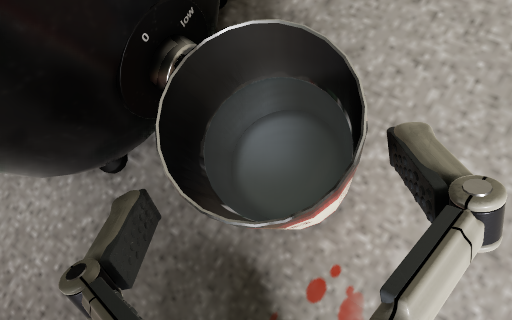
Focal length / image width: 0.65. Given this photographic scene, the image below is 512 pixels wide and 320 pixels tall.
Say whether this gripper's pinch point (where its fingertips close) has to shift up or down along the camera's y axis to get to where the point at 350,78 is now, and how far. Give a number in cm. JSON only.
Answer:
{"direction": "up", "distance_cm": 3.3}

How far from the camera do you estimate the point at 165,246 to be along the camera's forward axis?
0.229 m

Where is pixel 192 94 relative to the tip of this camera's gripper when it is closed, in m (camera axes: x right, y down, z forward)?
(-0.030, -0.033, 0.013)

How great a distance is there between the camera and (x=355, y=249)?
20.3 cm

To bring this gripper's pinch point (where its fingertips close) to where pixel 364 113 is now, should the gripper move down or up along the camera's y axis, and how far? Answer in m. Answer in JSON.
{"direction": "up", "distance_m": 0.020}

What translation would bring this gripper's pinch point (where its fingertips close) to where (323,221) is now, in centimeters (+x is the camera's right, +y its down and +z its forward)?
(3.9, 3.3, 8.0)

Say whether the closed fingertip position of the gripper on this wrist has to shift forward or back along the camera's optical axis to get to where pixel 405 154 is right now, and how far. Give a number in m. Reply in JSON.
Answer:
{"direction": "back", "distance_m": 0.025}

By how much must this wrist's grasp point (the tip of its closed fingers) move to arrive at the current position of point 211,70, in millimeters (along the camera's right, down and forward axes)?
(-22, -43, 12)

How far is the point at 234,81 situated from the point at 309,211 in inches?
3.17

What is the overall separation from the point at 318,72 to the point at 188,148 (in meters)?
0.065

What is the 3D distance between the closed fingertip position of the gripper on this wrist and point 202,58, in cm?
5.1

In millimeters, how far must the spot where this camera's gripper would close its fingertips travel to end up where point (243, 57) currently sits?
52

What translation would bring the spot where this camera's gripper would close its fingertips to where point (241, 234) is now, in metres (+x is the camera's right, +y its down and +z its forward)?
(-0.013, 0.043, 0.090)

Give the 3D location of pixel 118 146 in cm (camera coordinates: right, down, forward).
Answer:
(-8.6, -0.8, 21.2)

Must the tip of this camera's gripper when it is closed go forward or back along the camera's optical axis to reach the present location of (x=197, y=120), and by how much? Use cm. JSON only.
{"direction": "forward", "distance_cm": 2.5}

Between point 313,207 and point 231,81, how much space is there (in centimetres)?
8.0

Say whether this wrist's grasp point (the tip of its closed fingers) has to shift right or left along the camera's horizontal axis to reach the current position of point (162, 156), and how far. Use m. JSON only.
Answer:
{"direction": "left", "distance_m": 0.036}

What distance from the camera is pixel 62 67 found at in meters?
0.143

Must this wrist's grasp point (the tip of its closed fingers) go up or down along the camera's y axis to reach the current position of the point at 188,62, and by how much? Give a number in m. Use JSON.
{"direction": "up", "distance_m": 0.042}

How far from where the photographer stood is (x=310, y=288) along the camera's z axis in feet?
0.666
